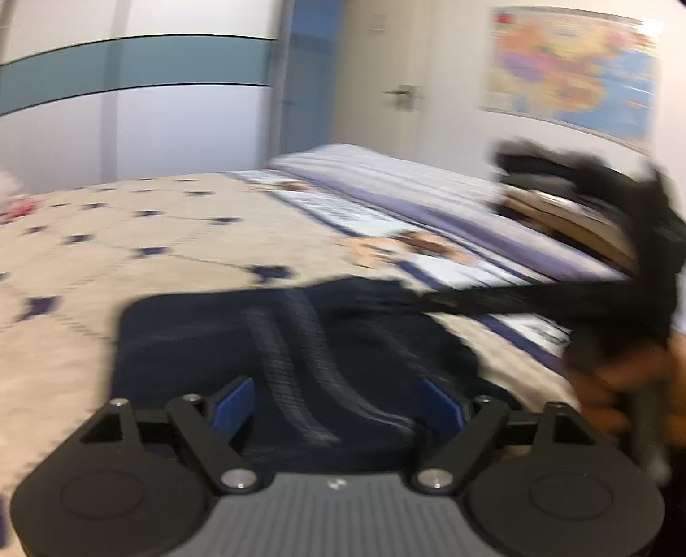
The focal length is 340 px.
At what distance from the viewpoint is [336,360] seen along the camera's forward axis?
19.7 cm

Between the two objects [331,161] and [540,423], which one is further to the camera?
[331,161]

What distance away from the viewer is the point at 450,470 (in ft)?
0.20

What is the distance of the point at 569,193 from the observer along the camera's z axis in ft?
1.58

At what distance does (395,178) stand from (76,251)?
0.77 meters

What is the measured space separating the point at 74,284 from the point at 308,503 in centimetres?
43.4

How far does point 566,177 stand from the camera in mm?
480

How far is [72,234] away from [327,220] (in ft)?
1.75

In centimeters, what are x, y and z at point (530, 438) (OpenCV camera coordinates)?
(5.5, 4.5, 7.8)

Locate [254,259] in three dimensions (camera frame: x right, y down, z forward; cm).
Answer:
(-12.1, -2.7, 45.2)

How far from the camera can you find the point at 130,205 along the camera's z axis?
2.321 feet

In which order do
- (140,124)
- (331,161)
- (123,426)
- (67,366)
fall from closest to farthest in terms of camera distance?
(123,426) → (67,366) → (331,161) → (140,124)

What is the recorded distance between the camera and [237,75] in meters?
1.48

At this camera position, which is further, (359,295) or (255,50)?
(255,50)

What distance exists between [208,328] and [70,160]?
1.72 metres

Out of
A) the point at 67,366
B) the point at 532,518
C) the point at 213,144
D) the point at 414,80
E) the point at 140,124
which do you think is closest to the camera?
the point at 532,518

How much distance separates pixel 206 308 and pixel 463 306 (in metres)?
0.17

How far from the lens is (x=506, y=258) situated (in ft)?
1.89

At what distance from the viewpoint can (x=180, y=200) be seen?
2.500 feet

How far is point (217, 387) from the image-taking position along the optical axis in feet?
0.54

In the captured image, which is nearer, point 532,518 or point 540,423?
point 532,518

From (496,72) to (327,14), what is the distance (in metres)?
1.74

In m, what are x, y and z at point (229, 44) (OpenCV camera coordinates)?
(-0.582, -1.248, 1.376)
